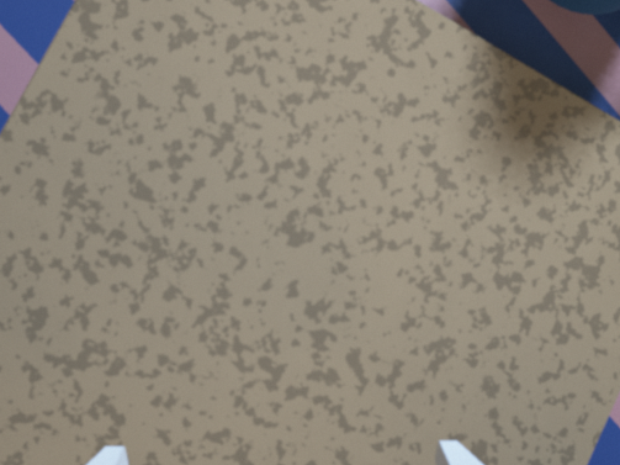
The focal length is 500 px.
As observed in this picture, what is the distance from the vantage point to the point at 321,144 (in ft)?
0.468

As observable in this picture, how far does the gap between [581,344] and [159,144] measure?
0.139 m

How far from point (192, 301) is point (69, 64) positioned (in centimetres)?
7.2

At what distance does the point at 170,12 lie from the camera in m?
0.134

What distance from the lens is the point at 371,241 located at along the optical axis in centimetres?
14.6

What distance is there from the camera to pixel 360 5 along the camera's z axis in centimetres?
14.4

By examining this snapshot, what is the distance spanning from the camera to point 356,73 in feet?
0.473

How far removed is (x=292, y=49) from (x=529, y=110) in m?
0.074

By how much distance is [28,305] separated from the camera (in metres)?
0.129

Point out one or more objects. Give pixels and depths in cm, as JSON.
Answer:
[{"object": "box", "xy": [276, 254], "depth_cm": 14.1}]

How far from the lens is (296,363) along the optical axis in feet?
0.466

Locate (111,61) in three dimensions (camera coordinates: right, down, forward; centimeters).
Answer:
(-5.4, -4.7, 13.2)

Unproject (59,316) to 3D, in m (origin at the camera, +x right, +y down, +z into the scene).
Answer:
(-0.067, 0.022, 0.130)

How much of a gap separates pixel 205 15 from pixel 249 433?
0.118 meters

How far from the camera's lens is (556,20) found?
18.4 cm
